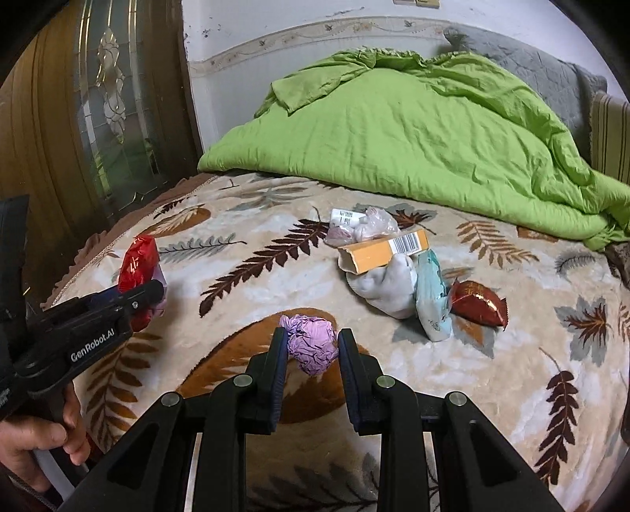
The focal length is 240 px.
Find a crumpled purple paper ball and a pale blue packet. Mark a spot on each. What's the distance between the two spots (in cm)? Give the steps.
Crumpled purple paper ball: at (311, 345), depth ≈ 11.1 cm
Pale blue packet: at (430, 303), depth ≈ 17.2 cm
Gap in the image plane ≈ 9.5 cm
Depth gap = 17.2 - 11.1 = 6.1 cm
Straight-line distance = √(gap in the image plane² + depth gap²) = √(9.5² + 6.1²) = 11.3 cm
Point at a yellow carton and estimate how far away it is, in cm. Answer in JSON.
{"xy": [383, 250], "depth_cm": 23.9}
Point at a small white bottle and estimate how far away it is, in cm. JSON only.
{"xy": [346, 217], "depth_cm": 31.8}
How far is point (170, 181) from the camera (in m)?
0.900
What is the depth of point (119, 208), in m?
0.698
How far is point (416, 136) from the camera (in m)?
0.436
